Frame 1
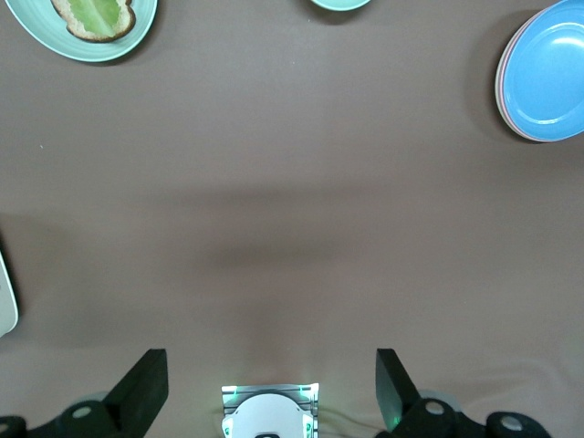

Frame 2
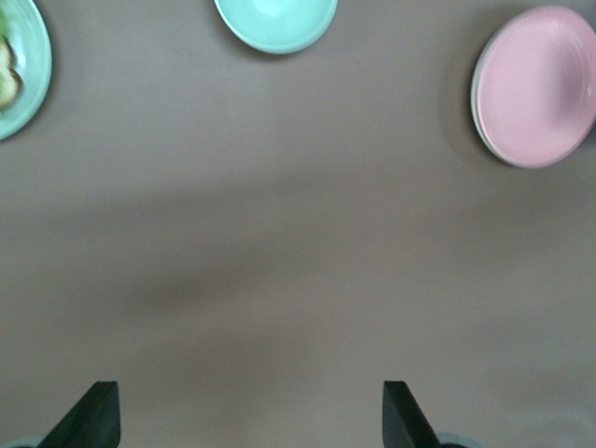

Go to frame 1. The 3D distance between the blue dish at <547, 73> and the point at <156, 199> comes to 65.0 cm.
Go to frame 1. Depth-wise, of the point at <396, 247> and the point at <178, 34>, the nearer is the point at <178, 34>.
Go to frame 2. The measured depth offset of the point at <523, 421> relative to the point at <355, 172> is 17.9 cm.
